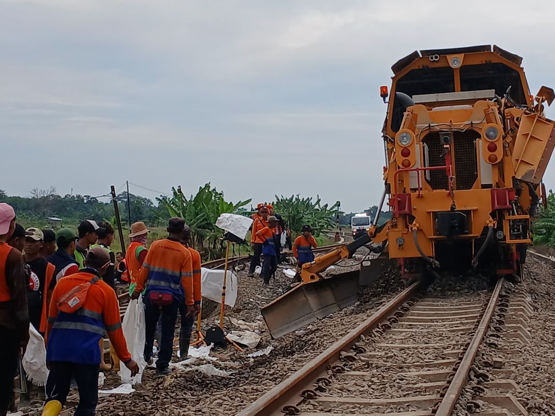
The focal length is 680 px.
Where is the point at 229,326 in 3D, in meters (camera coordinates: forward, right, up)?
(10.92, -0.77, -1.90)

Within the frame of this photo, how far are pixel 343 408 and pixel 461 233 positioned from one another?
530 centimetres

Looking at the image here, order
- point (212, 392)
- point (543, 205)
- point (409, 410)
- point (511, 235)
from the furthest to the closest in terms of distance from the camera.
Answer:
point (543, 205)
point (511, 235)
point (212, 392)
point (409, 410)

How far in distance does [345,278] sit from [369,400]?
627 cm

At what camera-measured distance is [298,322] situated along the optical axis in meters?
9.97

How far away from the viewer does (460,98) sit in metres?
10.9

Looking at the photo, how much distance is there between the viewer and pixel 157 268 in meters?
7.23

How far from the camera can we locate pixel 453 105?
1084 cm

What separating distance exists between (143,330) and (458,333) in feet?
11.0

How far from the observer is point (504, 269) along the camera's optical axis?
1030cm

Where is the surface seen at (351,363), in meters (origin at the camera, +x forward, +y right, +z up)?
(6.04, 0.66, -1.38)

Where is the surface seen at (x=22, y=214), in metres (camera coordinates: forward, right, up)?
(38.33, -14.38, -0.37)

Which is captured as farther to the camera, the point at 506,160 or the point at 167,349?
the point at 506,160

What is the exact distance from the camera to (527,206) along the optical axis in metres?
10.3

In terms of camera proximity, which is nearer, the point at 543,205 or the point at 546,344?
the point at 546,344

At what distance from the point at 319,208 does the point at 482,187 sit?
2701cm

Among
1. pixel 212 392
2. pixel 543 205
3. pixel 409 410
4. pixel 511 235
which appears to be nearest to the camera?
pixel 409 410

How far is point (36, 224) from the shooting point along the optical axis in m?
27.3

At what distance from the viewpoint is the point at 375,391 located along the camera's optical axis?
517 centimetres

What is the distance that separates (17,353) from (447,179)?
7060 millimetres

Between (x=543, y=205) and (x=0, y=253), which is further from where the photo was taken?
(x=543, y=205)

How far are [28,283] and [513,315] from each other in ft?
17.6

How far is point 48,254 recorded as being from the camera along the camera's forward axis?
6.53 metres
